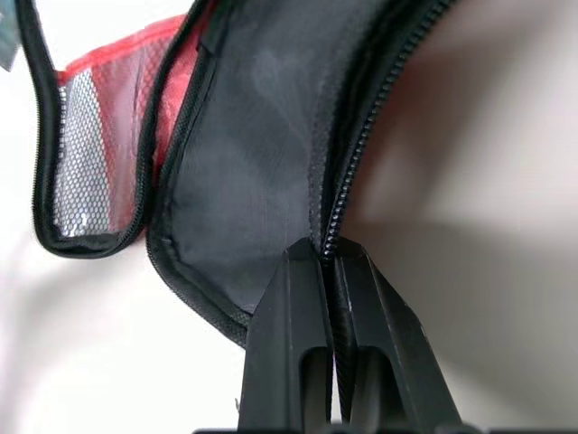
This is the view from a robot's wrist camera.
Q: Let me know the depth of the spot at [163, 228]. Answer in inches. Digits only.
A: 6.5
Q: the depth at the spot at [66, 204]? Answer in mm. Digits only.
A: 197
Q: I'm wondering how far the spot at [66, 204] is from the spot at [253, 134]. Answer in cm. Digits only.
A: 13.1
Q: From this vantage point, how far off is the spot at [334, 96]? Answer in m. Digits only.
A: 0.073
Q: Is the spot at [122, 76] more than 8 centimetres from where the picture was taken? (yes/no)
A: yes
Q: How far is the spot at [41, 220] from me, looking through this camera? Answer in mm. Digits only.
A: 201
